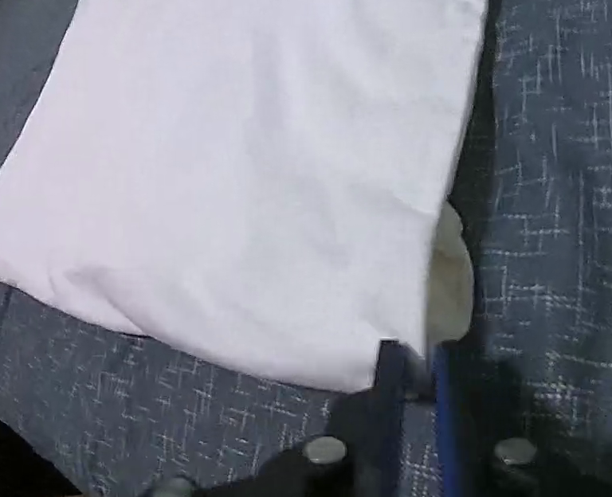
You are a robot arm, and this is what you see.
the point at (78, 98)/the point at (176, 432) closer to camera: point at (176, 432)
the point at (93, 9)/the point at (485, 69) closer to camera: point at (485, 69)
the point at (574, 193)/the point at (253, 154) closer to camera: point at (574, 193)
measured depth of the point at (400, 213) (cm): 16
